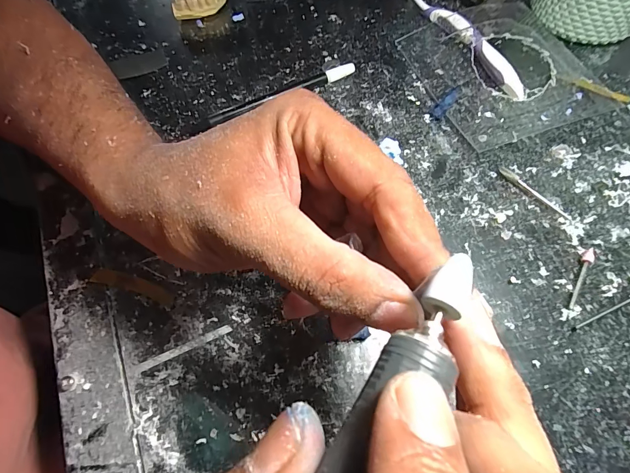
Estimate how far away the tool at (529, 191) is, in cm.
22.6
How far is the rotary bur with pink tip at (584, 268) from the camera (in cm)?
19.8
